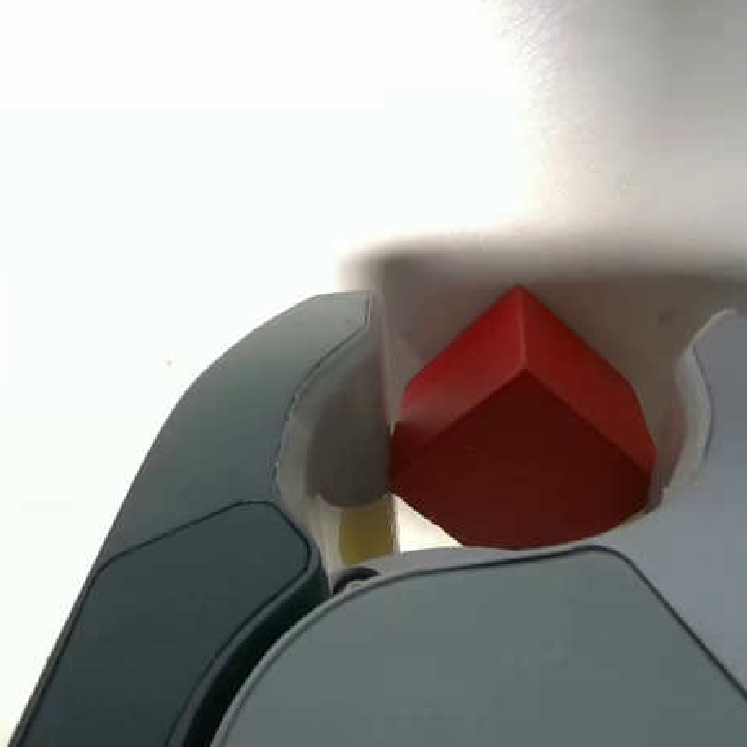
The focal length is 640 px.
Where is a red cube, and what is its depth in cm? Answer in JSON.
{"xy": [525, 444], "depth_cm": 11.7}
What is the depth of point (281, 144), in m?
0.142
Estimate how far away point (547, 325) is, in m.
0.138
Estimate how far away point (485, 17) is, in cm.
12.0
